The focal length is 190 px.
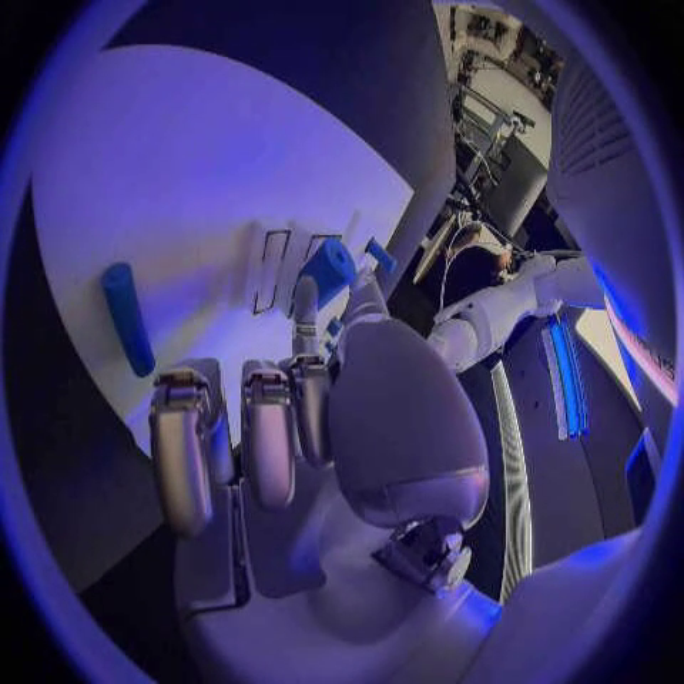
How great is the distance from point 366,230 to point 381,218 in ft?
0.11

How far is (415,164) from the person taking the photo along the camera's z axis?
0.22m

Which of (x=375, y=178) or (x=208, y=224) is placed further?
(x=375, y=178)

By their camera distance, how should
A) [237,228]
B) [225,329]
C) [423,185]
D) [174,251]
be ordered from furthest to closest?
[423,185], [225,329], [237,228], [174,251]

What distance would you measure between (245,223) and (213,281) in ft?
0.12

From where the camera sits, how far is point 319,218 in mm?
148

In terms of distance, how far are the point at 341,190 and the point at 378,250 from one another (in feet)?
0.33

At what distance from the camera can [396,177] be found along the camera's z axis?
203 millimetres

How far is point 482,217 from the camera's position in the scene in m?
0.60

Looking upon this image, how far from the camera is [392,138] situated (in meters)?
0.15

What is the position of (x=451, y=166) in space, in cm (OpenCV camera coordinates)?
(28.2, -34.7, 35.1)

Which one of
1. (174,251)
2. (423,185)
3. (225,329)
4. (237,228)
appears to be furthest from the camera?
(423,185)

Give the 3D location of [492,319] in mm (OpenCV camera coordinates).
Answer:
(312, -34, 312)

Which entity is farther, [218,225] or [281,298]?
[281,298]

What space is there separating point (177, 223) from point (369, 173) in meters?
0.17

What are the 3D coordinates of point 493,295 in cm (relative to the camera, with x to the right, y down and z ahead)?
(33.4, -7.7, 32.6)

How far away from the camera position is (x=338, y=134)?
0.10 metres

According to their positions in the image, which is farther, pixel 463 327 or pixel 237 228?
pixel 463 327

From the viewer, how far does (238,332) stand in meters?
0.15

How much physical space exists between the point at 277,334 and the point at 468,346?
325 millimetres

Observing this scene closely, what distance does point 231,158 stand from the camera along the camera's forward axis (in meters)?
0.07

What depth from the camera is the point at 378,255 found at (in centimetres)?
23.5

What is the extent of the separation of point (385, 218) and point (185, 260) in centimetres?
24.8
